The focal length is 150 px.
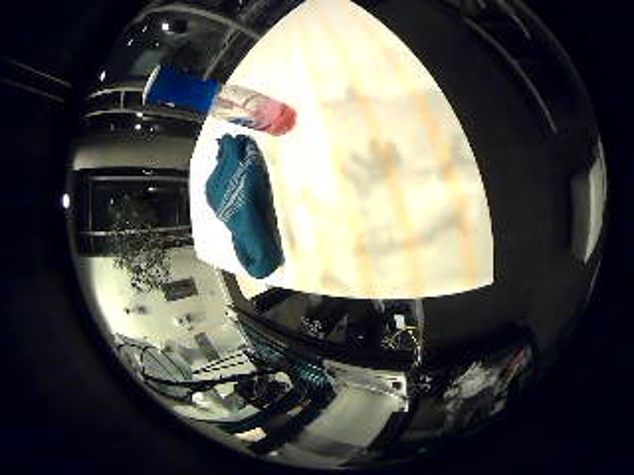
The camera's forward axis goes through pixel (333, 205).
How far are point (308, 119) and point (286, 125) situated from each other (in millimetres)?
42

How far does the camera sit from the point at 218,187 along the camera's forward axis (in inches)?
13.19

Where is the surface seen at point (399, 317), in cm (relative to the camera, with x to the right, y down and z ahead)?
(23.1, 46.5, 44.9)

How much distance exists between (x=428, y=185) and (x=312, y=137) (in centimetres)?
19.3

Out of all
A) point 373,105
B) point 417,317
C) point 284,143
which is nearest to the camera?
point 373,105

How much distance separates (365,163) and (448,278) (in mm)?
182

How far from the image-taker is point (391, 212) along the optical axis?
179 millimetres

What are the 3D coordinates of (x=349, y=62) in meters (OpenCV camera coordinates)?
(0.019, -0.240, 0.208)

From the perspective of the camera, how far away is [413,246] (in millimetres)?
165

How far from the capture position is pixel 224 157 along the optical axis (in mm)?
314

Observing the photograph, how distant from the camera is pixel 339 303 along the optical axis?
12.02 inches

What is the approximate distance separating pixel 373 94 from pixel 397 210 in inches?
6.68

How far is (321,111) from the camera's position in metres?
0.233

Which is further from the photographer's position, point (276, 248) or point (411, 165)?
point (276, 248)

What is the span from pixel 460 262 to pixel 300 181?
0.860ft

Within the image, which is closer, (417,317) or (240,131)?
(240,131)

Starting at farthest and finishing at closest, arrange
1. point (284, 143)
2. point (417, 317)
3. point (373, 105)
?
1. point (417, 317)
2. point (284, 143)
3. point (373, 105)

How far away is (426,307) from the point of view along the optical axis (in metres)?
0.737

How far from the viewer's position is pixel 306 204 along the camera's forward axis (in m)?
0.246

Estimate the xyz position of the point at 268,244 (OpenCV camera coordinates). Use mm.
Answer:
(-128, 86, 247)

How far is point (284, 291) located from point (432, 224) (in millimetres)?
484

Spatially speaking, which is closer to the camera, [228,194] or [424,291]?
[424,291]

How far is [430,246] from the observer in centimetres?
15.4
